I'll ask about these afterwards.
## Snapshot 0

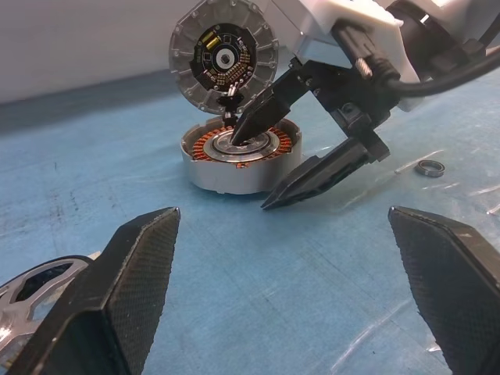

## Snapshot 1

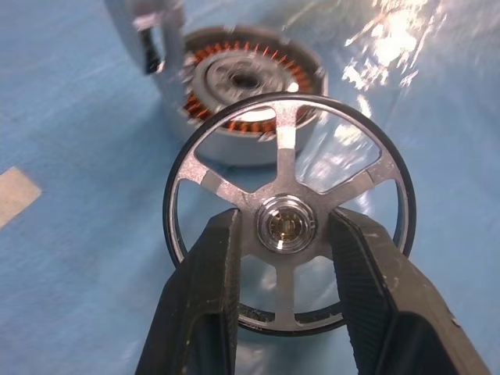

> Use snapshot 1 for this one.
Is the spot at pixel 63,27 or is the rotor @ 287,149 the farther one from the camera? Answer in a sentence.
That's the spot at pixel 63,27.
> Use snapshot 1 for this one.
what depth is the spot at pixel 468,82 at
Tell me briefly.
Estimated at 24.4 centimeters.
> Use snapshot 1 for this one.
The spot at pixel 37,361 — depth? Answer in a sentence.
It's roughly 11.5 centimeters from the lens.
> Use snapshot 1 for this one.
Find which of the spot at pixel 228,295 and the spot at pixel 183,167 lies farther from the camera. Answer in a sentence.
The more distant is the spot at pixel 183,167.
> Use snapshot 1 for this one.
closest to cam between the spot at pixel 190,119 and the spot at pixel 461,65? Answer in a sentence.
That would be the spot at pixel 190,119.
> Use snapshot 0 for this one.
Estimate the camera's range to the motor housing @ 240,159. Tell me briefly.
Maybe 22.3 centimeters.
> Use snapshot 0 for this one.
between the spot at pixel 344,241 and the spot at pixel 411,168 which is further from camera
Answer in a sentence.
The farther one is the spot at pixel 411,168.
